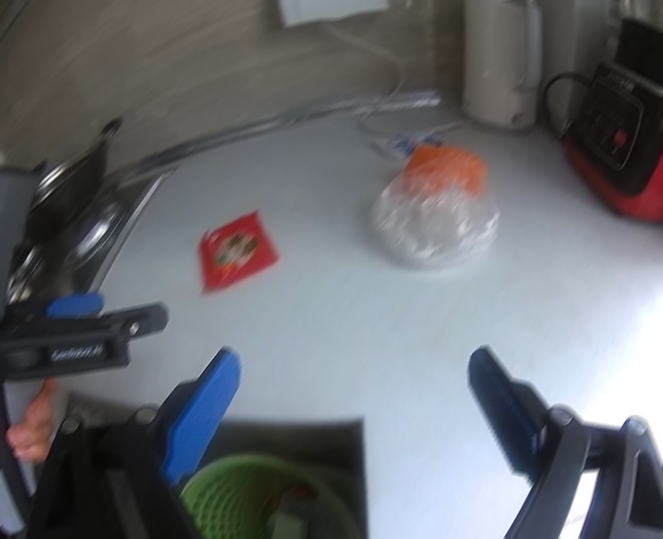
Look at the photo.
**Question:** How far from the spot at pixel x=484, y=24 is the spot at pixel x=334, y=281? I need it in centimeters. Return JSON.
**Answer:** {"value_cm": 46}

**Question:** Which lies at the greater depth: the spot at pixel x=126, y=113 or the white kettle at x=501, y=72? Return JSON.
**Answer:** {"value": "spot at pixel x=126, y=113"}

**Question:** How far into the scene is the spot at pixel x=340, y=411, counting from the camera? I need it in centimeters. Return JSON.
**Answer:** {"value_cm": 22}

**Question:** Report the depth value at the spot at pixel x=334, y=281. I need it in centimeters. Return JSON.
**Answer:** {"value_cm": 30}

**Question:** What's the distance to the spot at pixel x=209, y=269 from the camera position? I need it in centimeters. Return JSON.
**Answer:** {"value_cm": 35}

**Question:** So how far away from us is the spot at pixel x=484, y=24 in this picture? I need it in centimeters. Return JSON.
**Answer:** {"value_cm": 32}

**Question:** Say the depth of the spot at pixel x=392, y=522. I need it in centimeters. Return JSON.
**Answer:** {"value_cm": 15}

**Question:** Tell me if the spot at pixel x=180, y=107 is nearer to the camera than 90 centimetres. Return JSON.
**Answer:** {"value": true}

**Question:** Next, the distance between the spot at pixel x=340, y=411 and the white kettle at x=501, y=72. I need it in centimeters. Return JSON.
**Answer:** {"value_cm": 52}

